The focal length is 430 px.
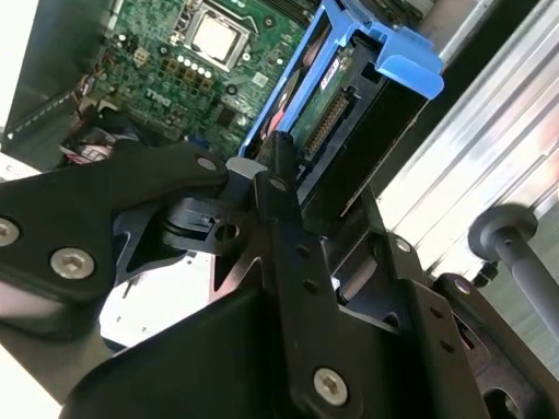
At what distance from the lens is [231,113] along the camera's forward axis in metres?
0.45

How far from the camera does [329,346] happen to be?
0.07 meters

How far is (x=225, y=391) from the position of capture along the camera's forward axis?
0.07 m

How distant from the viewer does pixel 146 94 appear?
440 millimetres

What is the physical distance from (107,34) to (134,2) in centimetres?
4.1

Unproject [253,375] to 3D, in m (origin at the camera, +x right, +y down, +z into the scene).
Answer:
(-0.004, 0.027, 0.069)

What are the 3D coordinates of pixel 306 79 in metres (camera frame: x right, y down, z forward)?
(0.010, -0.047, 0.155)

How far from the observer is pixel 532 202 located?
50.6 cm

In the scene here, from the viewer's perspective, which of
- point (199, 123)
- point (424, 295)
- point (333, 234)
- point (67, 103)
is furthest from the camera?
point (199, 123)

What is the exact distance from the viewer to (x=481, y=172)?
0.49 meters

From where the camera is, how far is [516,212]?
508mm

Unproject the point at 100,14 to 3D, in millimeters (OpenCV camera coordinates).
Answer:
(-162, -176, 388)

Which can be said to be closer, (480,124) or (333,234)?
(333,234)

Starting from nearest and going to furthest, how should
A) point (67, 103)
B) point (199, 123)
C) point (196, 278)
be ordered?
point (67, 103) → point (199, 123) → point (196, 278)

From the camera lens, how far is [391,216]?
1.720 feet

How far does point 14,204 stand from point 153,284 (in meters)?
0.55

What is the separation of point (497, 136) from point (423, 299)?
0.43 m

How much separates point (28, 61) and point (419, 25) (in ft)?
1.05

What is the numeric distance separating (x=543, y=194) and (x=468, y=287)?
46.0 centimetres

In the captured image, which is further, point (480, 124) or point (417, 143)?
point (480, 124)

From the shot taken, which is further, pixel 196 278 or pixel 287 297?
pixel 196 278

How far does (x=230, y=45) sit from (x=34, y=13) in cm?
17.6

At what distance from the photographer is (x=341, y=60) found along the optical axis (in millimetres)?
138
